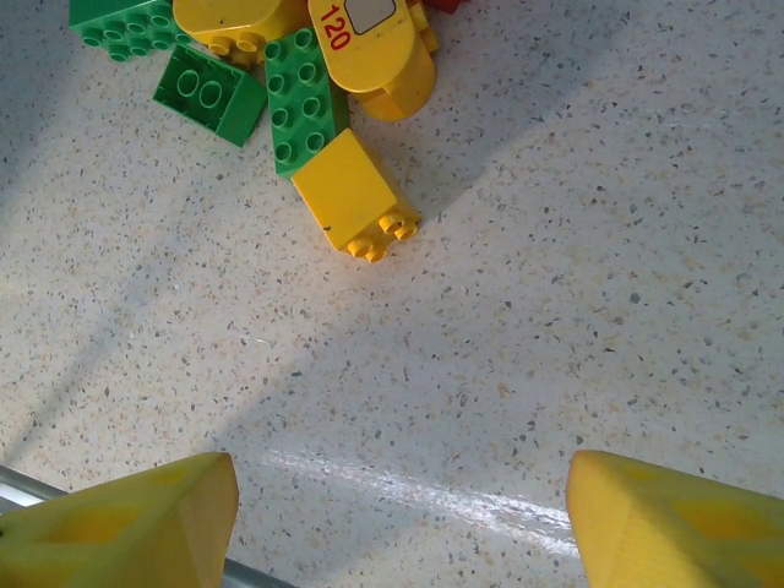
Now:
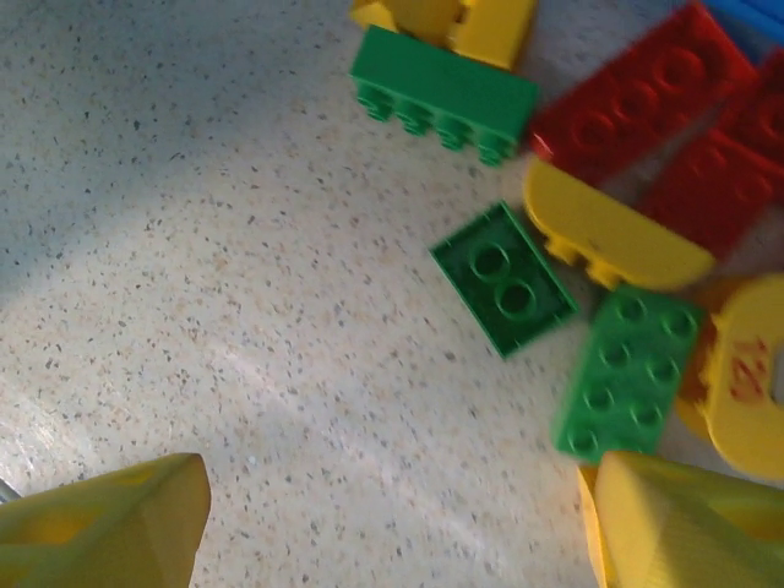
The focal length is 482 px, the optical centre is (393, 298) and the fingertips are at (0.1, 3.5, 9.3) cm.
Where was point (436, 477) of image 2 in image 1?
[244, 267]
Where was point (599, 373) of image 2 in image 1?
[276, 103]
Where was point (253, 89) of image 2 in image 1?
[59, 94]
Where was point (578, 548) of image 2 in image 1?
[356, 257]
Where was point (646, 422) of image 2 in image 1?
[317, 114]
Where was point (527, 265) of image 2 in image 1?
[208, 70]
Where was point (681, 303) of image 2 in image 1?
[301, 27]
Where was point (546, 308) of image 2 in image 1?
[229, 86]
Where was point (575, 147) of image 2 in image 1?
out of view
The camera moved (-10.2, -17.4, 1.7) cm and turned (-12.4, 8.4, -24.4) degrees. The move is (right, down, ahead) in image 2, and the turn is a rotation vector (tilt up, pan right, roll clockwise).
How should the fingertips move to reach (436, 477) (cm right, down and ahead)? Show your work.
In image 1: (244, 267)
Lens distortion: small
Corrected for the turn = (244, 267) rotated by (12.4, -8.4, 24.4) degrees = (207, 74)
Shift in y = 74 - 477 = -403 px
Pixels from centre = 74 - 298 = -224 px
Depth = (focal length * move down - pixels from centre * move ahead) / shift = (482 * (-17.4) - (-224) * 1.7) / (-403) = (-8386.8 - (-380.8)) / (-403) = -8006 / (-403) = 19.9 cm
Right of the camera = (x - centre x) * depth / focal length = (436 - 393) * 19.9 / 482 = 1.8 cm
Down from the camera = (y - centre y) * depth / focal length = (477 - 298) * 19.9 / 482 = 7.4 cm
Offset = (right, down, depth) - fingertips = (1.8, 7.4, 19.9) - (0.1, 3.5, 9.3) = (1.7, 3.9, 10.6) cm
Would the fingertips close on that exact spot? no
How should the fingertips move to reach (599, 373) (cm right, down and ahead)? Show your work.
In image 1: (276, 103)
Lens distortion: small
Corrected for the turn = (276, 103) rotated by (12.4, -8.4, 24.4) degrees = (312, -95)
Shift in y = -95 - 373 = -468 px
Pixels from centre = -95 - 298 = -393 px
Depth = (focal length * move down - pixels from centre * move ahead) / shift = (482 * (-17.4) - (-393) * 1.7) / (-468) = (-8386.8 - (-668.1)) / (-468) = -7718.7 / (-468) = 16.5 cm
Right of the camera = (x - centre x) * depth / focal length = (599 - 393) * 16.5 / 482 = 7.1 cm
Down from the camera = (y - centre y) * depth / focal length = (373 - 298) * 16.5 / 482 = 2.6 cm
Offset = (right, down, depth) - fingertips = (7.1, 2.6, 16.5) - (0.1, 3.5, 9.3) = (7.0, -0.9, 7.2) cm
Would the fingertips close on that exact spot? no
